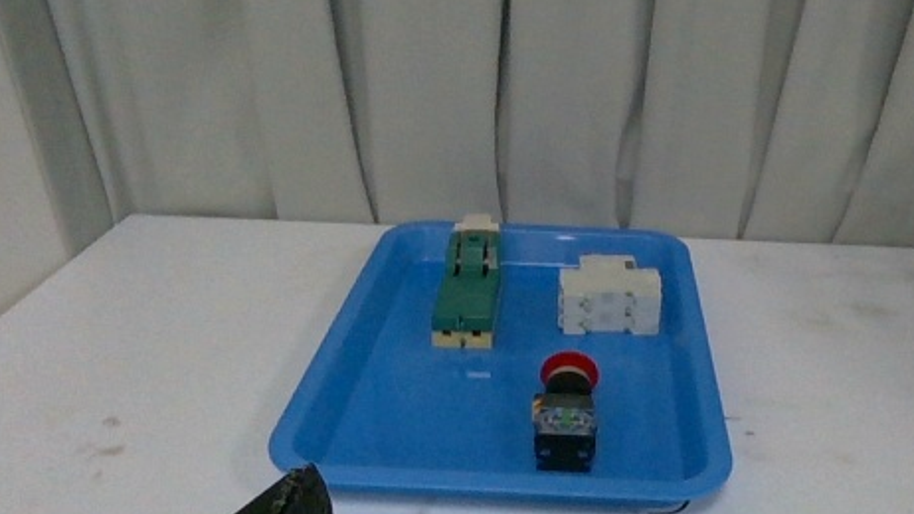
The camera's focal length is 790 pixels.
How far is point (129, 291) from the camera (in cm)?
64.3
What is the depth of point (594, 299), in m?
0.59
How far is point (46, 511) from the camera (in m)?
0.44
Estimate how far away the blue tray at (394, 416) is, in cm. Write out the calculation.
Real size ≈ 26.2 cm
Opposite edges: (316, 351), (713, 373)
Size in the image = √((713 - 316)² + (373 - 351)²) = 398 px
Distance = focal length × real size / size in the image = 790 × 26.2 / 398 = 52.0 cm
